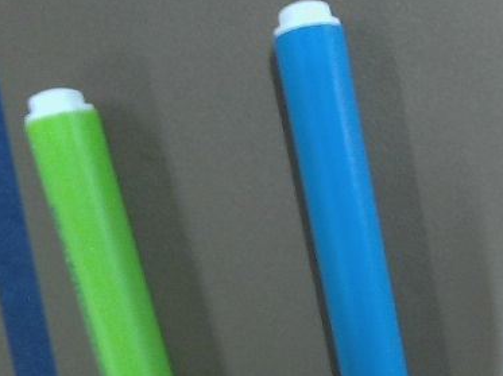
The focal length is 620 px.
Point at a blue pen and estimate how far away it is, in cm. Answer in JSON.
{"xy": [310, 41], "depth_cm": 13.7}
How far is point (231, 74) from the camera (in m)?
0.152
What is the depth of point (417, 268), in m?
0.156
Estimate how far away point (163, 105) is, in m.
0.152
